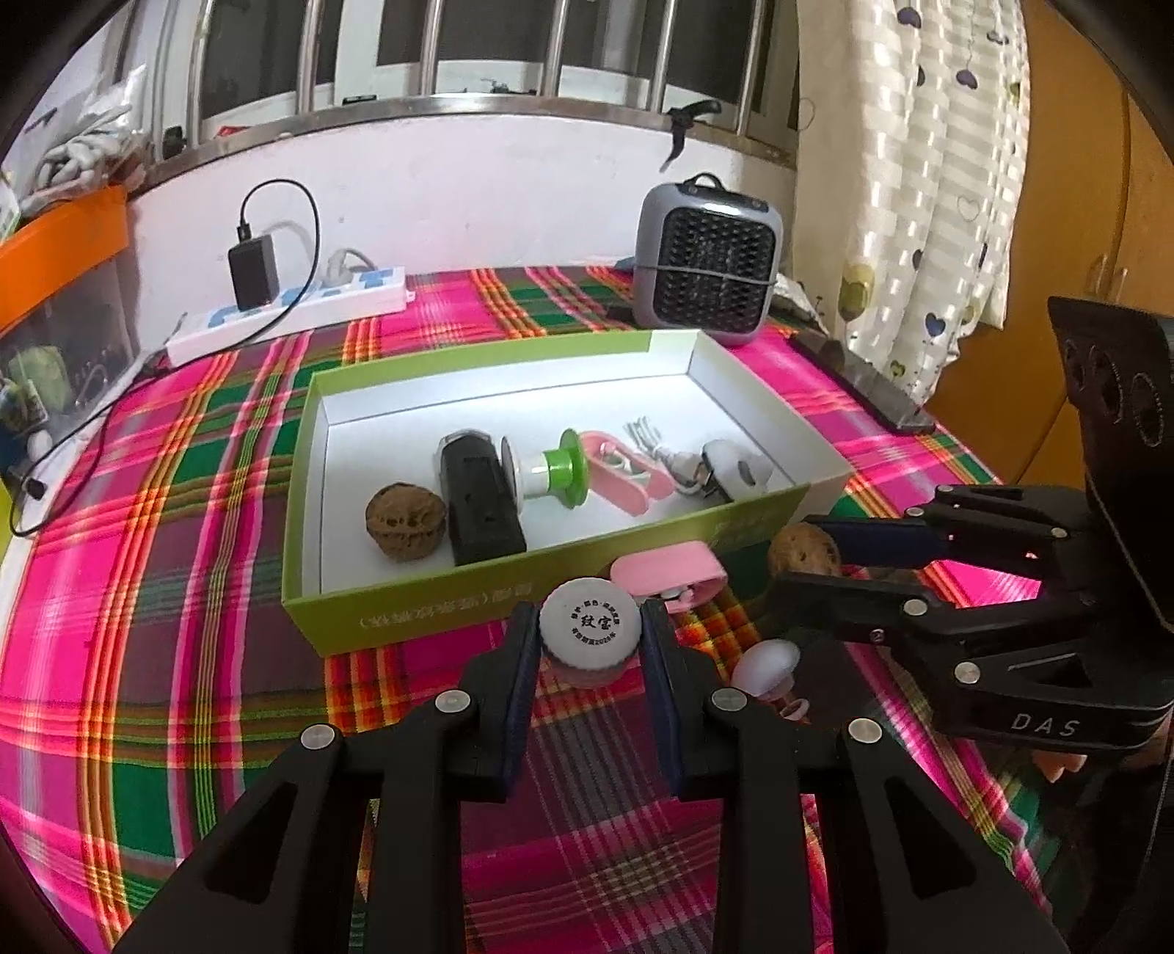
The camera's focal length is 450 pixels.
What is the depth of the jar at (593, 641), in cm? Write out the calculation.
Actual size ≈ 2.8 cm
Edges: (582, 578), (601, 682)
Size in the image = √((601 - 582)² + (682 - 578)²) = 106 px
Depth = focal length · actual size / size in the image = 450 · 2.8 / 106 = 11.9 cm
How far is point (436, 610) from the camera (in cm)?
13.8
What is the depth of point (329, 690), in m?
0.126
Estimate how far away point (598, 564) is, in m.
0.153
